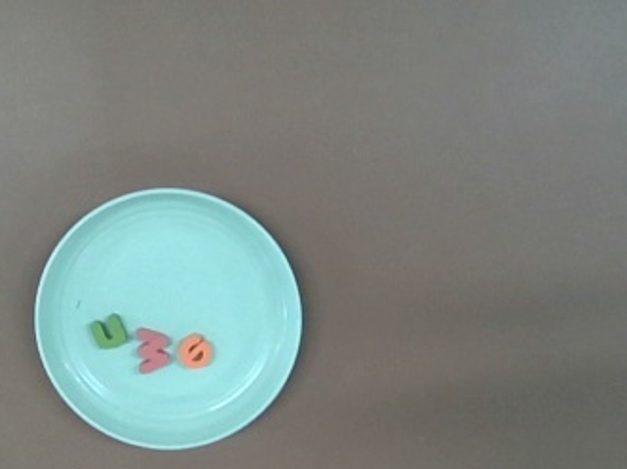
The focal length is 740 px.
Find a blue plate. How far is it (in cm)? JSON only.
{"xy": [175, 262], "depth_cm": 55.8}
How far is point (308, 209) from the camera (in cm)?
55.5
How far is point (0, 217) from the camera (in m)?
0.559
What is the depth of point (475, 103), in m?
0.538
